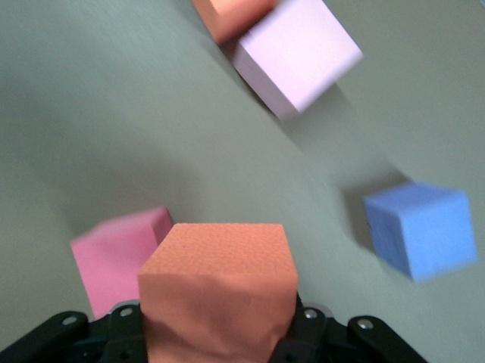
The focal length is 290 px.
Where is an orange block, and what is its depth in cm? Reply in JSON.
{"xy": [217, 283], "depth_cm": 10.9}
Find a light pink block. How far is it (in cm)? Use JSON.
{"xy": [298, 49], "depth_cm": 19.8}
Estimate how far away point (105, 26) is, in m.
0.241
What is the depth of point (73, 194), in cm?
25.6
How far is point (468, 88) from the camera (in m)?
0.280
